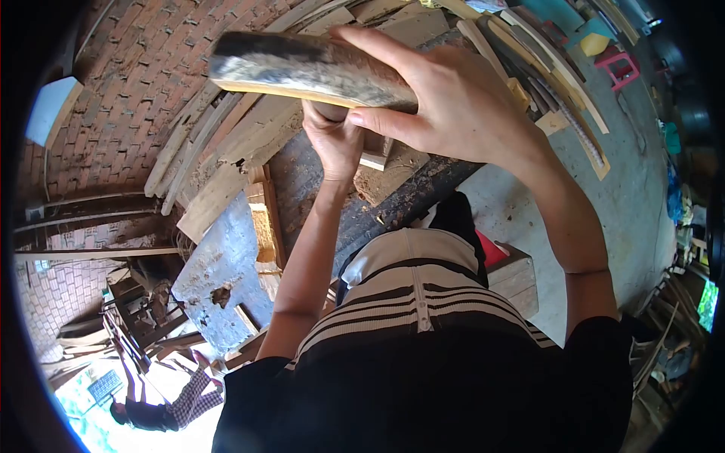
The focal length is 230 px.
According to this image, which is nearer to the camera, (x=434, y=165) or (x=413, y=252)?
(x=413, y=252)

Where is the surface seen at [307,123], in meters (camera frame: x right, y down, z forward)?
(-0.067, -0.113, 0.225)

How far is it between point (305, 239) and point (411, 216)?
37.6 centimetres

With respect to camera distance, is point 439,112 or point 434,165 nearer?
point 439,112

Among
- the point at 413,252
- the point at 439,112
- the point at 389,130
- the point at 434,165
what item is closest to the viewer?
the point at 439,112

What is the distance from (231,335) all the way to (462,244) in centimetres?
90.0

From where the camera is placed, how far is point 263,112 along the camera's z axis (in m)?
0.804

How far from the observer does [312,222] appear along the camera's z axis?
0.295 meters

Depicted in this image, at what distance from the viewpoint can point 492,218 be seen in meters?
1.226

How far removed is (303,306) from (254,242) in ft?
1.502

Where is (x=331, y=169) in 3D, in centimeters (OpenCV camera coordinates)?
(-4.5, -7.1, 27.1)

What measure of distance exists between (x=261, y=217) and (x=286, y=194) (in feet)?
0.334

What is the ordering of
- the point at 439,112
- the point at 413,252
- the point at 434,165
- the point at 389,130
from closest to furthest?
the point at 439,112 < the point at 389,130 < the point at 413,252 < the point at 434,165

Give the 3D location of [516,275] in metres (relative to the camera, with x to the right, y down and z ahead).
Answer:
(0.547, 0.175, 0.728)

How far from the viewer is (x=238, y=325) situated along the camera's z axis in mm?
737

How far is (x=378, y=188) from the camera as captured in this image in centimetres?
46.1

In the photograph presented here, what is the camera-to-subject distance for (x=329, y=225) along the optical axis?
29.7cm

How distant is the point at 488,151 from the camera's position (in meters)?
0.133

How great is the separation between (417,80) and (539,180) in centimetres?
11.2

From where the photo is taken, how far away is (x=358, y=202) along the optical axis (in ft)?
2.028

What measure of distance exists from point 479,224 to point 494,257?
1.514 feet

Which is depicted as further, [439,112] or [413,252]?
[413,252]

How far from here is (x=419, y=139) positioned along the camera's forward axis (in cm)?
14.4
